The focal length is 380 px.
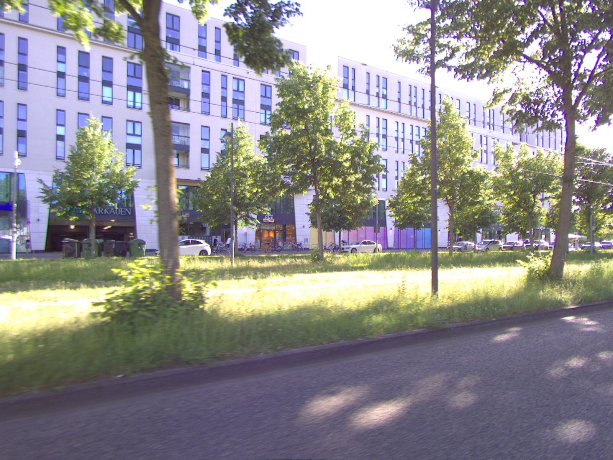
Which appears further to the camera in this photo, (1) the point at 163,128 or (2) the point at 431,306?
(2) the point at 431,306

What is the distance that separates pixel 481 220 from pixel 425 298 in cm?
4127

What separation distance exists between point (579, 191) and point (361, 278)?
3270 centimetres

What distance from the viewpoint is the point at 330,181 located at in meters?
20.7

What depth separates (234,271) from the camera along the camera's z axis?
14.4m

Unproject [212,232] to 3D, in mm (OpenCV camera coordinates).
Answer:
(-10595, 324, 42265)

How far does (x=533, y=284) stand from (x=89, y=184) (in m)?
25.1

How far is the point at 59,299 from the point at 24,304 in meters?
0.58

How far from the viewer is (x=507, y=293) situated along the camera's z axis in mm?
7905

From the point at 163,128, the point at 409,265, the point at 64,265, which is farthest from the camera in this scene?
the point at 409,265

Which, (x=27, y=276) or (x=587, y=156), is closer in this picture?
(x=27, y=276)

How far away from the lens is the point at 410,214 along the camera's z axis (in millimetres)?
39056

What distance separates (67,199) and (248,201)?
1170 cm

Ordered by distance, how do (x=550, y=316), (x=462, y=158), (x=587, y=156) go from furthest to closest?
(x=587, y=156)
(x=462, y=158)
(x=550, y=316)

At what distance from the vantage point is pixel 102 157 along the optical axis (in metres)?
24.4

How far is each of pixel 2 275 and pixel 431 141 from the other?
1257 cm

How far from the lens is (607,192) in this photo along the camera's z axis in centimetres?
4032

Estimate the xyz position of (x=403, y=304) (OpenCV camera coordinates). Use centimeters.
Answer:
(157, 116, 616)

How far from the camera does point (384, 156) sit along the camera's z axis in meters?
56.1

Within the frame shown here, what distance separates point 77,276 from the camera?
11.8 meters

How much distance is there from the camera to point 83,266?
13052 millimetres

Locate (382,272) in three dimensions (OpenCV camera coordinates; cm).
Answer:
(281, 150, 1396)

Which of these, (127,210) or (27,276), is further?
(127,210)
